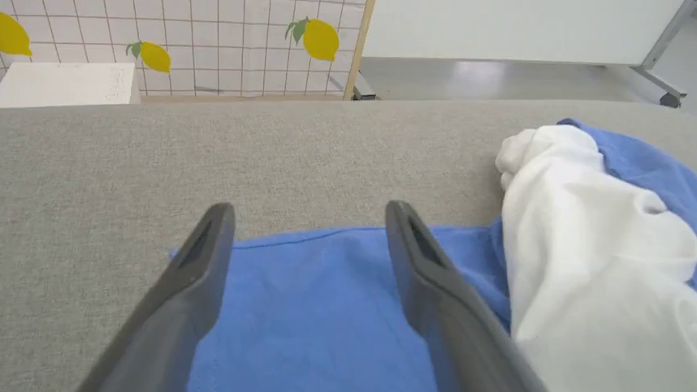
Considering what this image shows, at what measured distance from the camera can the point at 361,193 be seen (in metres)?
0.276

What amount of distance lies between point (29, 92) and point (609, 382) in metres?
0.832

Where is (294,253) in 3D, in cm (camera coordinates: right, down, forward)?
(-3.0, 3.2, 22.3)

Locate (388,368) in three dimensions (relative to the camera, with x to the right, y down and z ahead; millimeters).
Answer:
(18, 79, 188)

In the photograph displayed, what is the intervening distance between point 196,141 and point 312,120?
10.0cm

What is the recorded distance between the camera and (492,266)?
24.6 centimetres

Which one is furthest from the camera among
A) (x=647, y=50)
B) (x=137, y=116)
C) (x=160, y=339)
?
(x=647, y=50)

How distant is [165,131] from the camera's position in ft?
0.938

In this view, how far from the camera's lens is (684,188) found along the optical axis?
259 millimetres

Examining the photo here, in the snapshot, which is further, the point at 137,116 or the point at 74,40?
the point at 74,40

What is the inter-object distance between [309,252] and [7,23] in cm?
76.7

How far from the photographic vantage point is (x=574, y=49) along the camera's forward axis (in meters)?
1.357

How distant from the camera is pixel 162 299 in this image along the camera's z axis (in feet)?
0.261

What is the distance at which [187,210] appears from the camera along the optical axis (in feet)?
0.756

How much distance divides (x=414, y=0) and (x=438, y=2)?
0.235 ft

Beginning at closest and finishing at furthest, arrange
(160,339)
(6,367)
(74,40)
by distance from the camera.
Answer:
(160,339), (6,367), (74,40)

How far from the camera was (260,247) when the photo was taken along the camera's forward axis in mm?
220

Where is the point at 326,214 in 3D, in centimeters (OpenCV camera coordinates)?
(-1.5, 1.1, 25.2)

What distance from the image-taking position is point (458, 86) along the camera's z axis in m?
1.232

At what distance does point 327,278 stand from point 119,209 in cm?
12.7

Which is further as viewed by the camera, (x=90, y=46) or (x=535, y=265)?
(x=90, y=46)

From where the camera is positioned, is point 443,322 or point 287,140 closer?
point 443,322

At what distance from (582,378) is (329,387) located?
0.321ft
